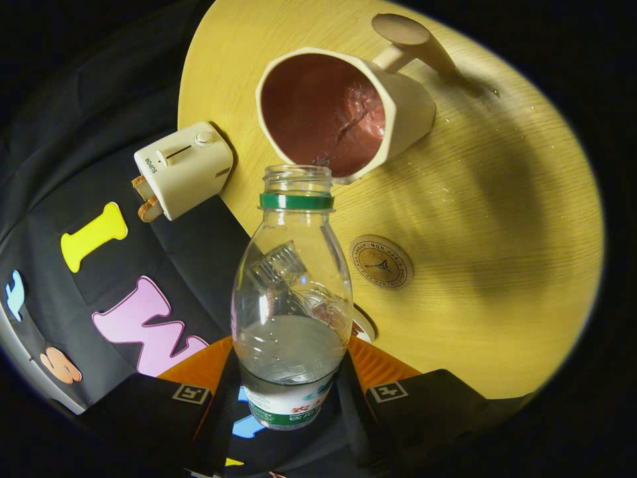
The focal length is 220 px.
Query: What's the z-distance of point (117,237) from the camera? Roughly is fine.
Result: 46 centimeters from the camera.
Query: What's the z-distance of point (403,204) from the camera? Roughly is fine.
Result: 21 centimeters from the camera.
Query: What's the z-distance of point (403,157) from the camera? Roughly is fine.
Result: 17 centimeters from the camera.
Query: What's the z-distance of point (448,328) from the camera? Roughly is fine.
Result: 27 centimeters from the camera.
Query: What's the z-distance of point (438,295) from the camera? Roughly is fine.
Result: 25 centimeters from the camera.
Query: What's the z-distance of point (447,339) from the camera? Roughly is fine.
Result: 28 centimeters from the camera.
